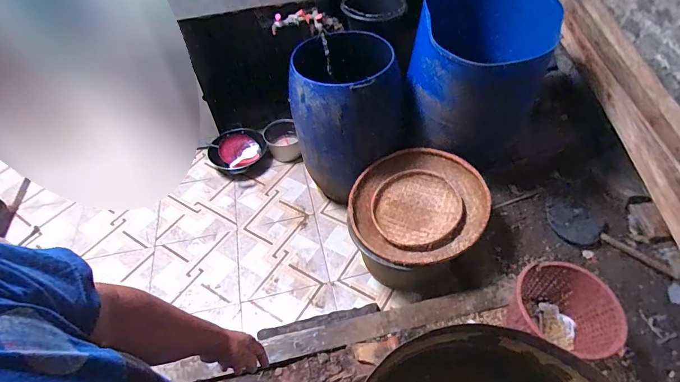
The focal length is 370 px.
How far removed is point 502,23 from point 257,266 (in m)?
1.484

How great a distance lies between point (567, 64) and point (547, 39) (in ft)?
2.337

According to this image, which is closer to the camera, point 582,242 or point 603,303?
point 603,303

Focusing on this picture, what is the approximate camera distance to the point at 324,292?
1615 millimetres

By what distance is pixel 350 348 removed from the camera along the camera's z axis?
1.291 m

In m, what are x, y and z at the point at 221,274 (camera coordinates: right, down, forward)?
(-0.545, 0.385, 1.680)

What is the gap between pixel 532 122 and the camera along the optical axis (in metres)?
2.005

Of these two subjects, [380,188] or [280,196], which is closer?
[380,188]

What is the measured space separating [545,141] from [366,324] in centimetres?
138.5

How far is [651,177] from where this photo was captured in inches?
58.37

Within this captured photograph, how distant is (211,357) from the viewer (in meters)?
0.595

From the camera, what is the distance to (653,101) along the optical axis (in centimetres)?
143.2

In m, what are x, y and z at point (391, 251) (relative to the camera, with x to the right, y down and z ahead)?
(0.201, 0.236, 1.432)

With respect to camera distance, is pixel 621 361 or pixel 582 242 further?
pixel 582 242

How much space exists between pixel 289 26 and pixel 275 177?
0.786 metres

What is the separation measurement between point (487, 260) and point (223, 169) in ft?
4.761

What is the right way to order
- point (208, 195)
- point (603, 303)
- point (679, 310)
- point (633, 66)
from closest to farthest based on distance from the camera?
point (603, 303)
point (679, 310)
point (633, 66)
point (208, 195)

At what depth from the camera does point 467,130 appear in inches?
62.46

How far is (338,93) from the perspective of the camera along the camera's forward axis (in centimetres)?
137.1

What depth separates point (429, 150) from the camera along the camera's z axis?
1.629 metres

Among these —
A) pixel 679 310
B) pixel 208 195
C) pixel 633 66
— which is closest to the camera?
pixel 679 310

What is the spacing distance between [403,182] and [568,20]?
114.5 centimetres

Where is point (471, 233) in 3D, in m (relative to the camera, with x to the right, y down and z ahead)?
(0.490, 0.158, 1.362)
